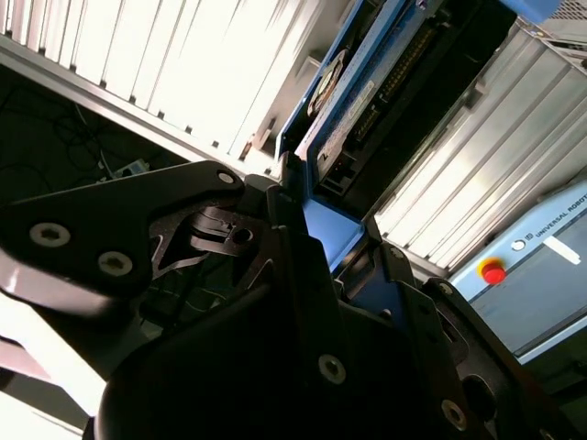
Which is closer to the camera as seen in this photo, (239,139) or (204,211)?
(204,211)

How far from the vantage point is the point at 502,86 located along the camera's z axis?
0.426m

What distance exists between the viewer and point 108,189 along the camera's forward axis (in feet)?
0.276

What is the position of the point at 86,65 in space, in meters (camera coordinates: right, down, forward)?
(-0.255, -0.190, 0.446)

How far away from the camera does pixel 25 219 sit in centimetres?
6.7

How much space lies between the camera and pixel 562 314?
553 mm

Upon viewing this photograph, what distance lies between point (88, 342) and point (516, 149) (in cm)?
52.7

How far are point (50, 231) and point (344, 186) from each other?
93 mm

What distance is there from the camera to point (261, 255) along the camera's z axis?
10.0cm

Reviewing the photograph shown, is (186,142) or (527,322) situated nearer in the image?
(186,142)

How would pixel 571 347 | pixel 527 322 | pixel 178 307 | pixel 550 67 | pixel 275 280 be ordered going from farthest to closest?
pixel 571 347 > pixel 178 307 > pixel 527 322 > pixel 550 67 > pixel 275 280

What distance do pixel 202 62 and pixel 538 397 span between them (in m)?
0.450

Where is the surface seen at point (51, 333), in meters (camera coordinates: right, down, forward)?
(-0.043, 0.021, 0.064)

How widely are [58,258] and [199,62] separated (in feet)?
1.398

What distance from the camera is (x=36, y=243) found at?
0.065 meters

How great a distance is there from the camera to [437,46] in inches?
4.28

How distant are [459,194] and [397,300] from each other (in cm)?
45.2

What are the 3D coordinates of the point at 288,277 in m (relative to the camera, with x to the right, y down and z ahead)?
(-0.001, 0.014, 0.083)

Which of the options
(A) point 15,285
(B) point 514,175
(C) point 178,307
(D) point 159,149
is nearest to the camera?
(A) point 15,285

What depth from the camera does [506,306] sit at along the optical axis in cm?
55.0

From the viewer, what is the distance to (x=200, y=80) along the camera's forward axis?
447 mm

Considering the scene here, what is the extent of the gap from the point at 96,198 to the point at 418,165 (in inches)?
18.08

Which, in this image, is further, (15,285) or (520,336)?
(520,336)
